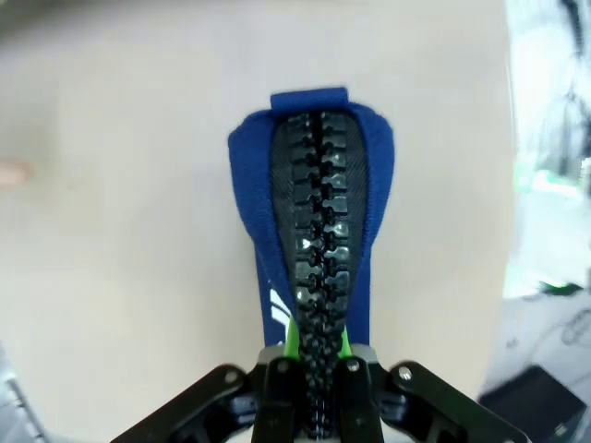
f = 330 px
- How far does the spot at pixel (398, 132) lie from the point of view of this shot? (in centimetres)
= 27.4
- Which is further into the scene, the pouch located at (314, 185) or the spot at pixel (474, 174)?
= spot at pixel (474, 174)
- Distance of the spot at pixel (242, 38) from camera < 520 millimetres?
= Yes
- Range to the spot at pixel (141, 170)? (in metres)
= 0.258
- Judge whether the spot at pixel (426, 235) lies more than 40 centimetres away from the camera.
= No
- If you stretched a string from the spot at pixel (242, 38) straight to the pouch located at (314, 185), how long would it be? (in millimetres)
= 203
